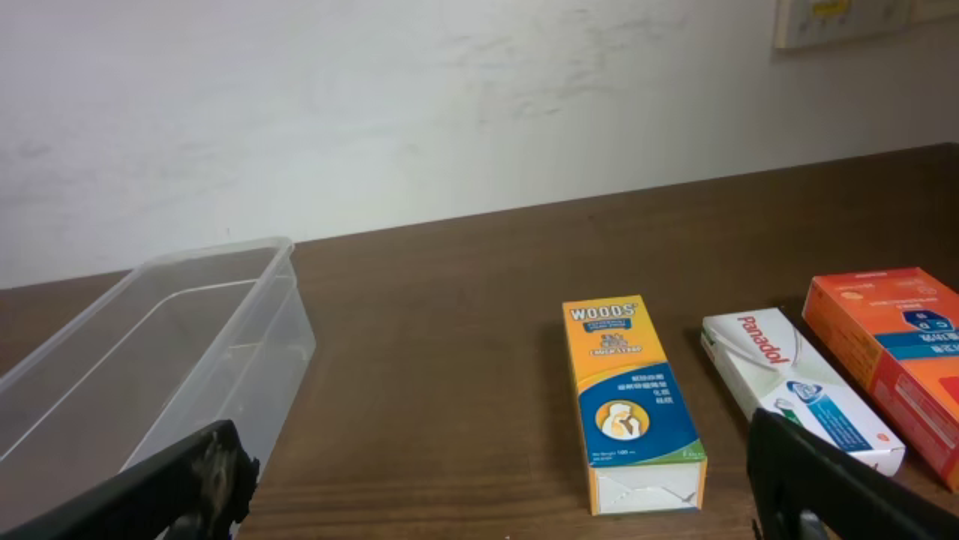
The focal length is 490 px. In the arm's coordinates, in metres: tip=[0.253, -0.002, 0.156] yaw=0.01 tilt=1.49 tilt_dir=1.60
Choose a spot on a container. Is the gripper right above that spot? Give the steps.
Container: at (165, 338)
Going straight down, the gripper lands: below the picture
Error right in the picture ≈ -0.288 m
Error up in the picture ≈ 0.256 m
Picture right, in the arm's axes = (cos(yaw), sin(yaw)) = (cos(0.01), sin(0.01)) = (1.000, 0.010)
Picture up, in the arm's axes = (-sin(yaw), cos(yaw)) = (-0.010, 1.000)
Move = error right × picture right + error up × picture up = -0.288 × (1.000, 0.010) + 0.256 × (-0.010, 1.000) = (-0.291, 0.253) m
Goal = tip + move = (0.253, -0.002) + (-0.291, 0.253) = (-0.038, 0.251) m
Length of the move = √((-0.291)² + 0.253²) = 0.386 m
Lined up (within 0.02 m)? 0.386 ≥ 0.02, so no
